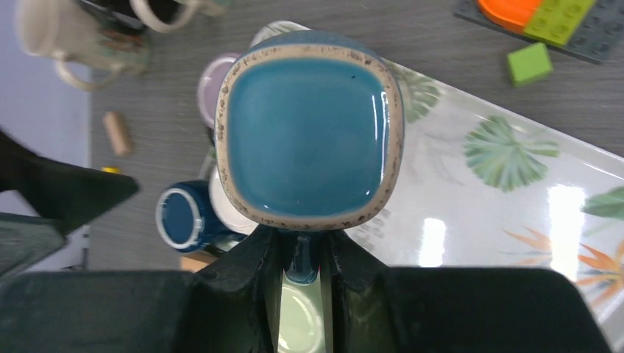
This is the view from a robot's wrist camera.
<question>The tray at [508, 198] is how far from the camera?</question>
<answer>Maybe 11.2 inches.</answer>
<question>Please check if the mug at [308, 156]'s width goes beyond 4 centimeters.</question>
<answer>Yes.</answer>
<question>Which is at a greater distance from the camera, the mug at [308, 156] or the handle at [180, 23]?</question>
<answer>The handle is the more distant one.</answer>
